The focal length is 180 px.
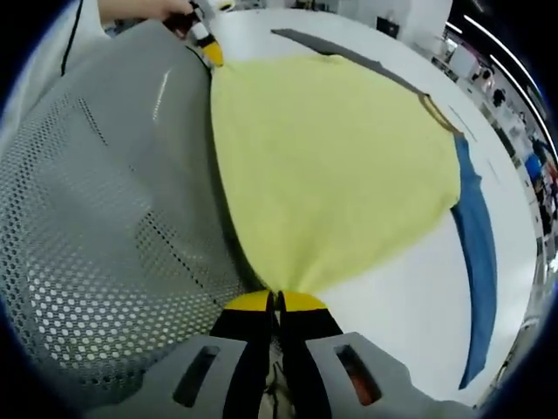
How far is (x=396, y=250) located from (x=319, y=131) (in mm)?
140

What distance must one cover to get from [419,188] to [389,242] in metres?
0.078

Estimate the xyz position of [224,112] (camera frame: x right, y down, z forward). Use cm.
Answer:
(-6.1, -11.8, 19.4)

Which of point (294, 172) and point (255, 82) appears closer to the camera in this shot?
point (294, 172)

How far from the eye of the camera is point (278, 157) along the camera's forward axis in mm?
169

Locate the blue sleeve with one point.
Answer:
(478, 253)

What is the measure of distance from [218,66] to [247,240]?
31.0 centimetres

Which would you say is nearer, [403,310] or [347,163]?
[403,310]

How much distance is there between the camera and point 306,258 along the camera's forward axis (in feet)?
0.431

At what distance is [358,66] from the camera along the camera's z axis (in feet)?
0.854

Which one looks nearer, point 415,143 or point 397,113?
point 415,143

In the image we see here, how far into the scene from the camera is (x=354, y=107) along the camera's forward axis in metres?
0.200

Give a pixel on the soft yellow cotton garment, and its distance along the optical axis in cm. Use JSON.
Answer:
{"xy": [331, 165], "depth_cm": 16.4}

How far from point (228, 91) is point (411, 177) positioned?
25.2 cm

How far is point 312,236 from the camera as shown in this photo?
5.42 inches

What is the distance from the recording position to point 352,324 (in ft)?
0.368

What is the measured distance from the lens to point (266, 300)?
3.61 inches

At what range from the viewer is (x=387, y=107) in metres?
0.206

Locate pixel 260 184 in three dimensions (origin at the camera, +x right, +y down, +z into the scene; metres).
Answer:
(-0.013, -0.022, 0.156)
